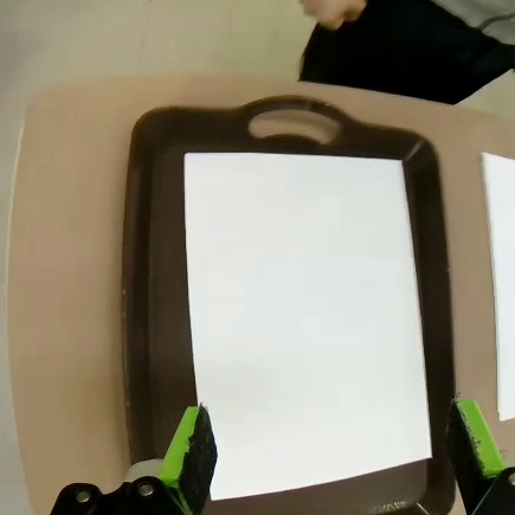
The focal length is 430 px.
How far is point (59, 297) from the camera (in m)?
0.31
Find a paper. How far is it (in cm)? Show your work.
Location: (306, 317)
Endpoints: (290, 156), (319, 483)
Span in the image = √((319 − 290)² + (483 − 156)²) = 328 px
Physical span ≈ 29.8 cm
Distance from the camera = focal length × physical span ÷ span in the image = 430 × 29.8 ÷ 328 = 39.1 cm
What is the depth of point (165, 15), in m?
1.26
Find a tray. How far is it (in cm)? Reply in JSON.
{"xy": [385, 504], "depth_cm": 37.1}
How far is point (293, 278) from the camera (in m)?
0.37
